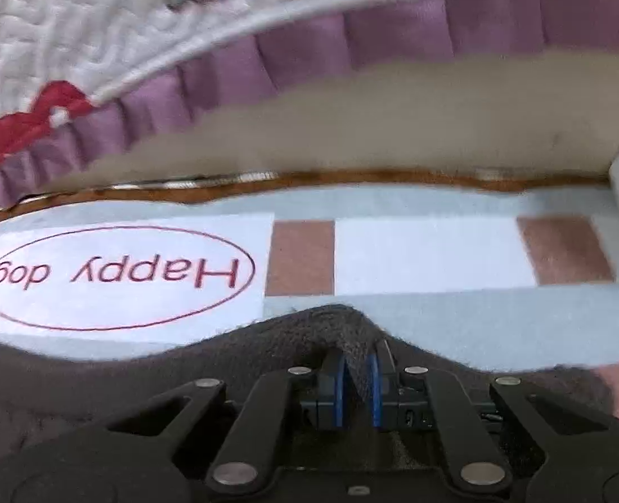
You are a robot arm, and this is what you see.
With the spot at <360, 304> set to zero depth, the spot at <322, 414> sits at -16.8 cm.
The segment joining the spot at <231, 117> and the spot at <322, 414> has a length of 25.9 cm.
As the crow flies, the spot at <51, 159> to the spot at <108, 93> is 10.4 cm.
